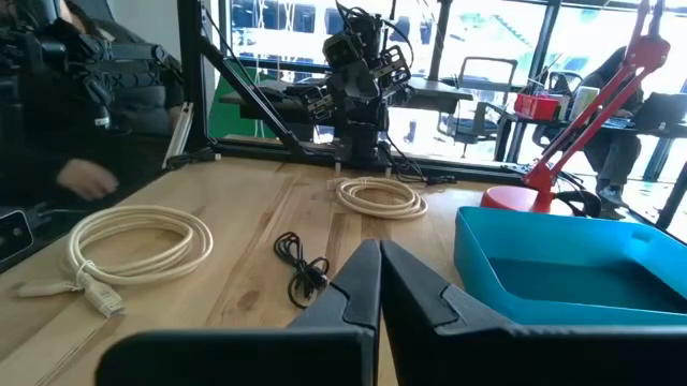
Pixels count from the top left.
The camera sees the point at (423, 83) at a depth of 1268 mm.
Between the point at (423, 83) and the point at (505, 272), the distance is 974 mm.
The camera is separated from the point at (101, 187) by 549 mm.
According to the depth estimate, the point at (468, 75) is 3299 mm from the camera.
